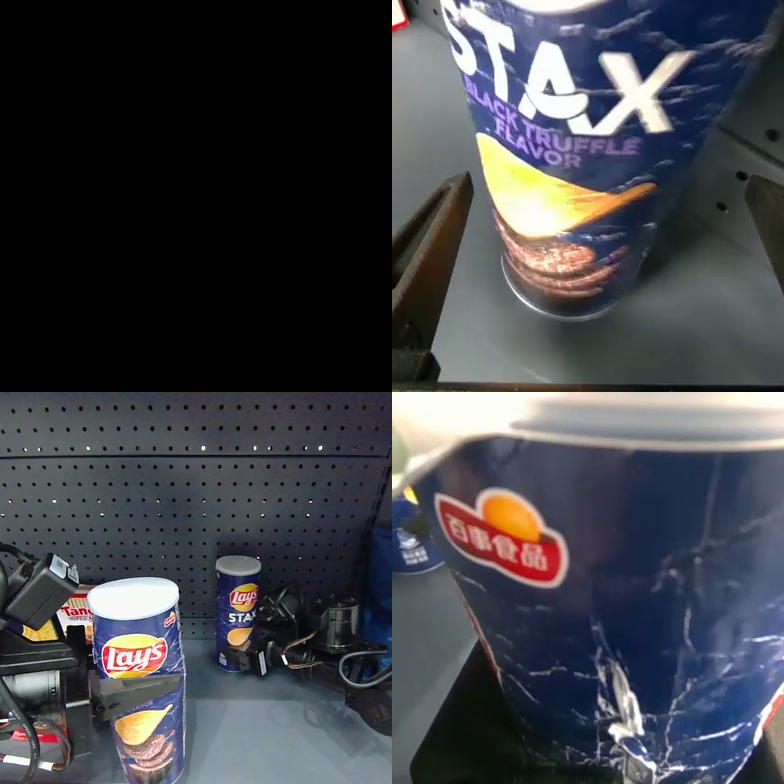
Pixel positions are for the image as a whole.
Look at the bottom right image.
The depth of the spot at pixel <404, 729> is 266 millimetres.
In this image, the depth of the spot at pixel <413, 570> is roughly 333 millimetres.
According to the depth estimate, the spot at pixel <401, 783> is 247 millimetres from the camera.
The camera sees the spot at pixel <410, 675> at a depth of 288 millimetres.
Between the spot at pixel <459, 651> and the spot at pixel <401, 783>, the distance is 89 millimetres.
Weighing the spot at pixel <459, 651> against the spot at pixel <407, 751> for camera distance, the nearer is the spot at pixel <407, 751>.
